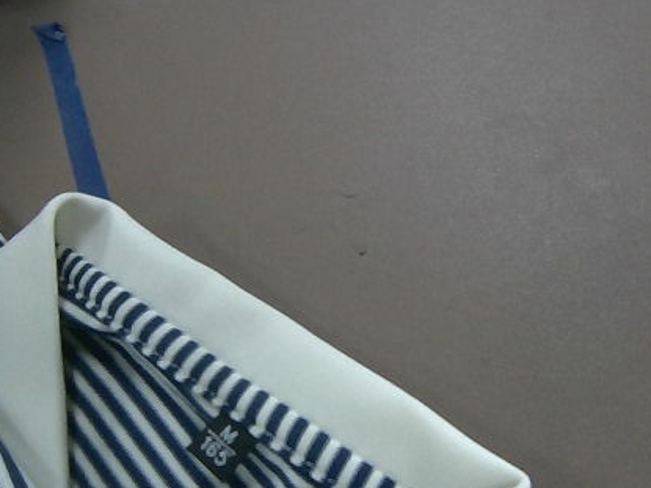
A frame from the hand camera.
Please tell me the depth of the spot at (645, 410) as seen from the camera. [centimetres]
The z-distance from the camera to the spot at (645, 410) is 18.3 cm.
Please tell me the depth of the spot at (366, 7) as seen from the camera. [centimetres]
The z-distance from the camera to the spot at (366, 7) is 27.1 cm.
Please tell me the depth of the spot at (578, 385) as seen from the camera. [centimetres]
The z-distance from the camera to the spot at (578, 385) is 19.1 cm.
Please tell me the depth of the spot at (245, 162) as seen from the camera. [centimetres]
The z-distance from the camera to the spot at (245, 162) is 25.2 cm.
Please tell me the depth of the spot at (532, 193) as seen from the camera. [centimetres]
The z-distance from the camera to the spot at (532, 193) is 21.9 cm.
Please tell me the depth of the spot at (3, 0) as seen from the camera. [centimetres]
The z-distance from the camera to the spot at (3, 0) is 31.7 cm.
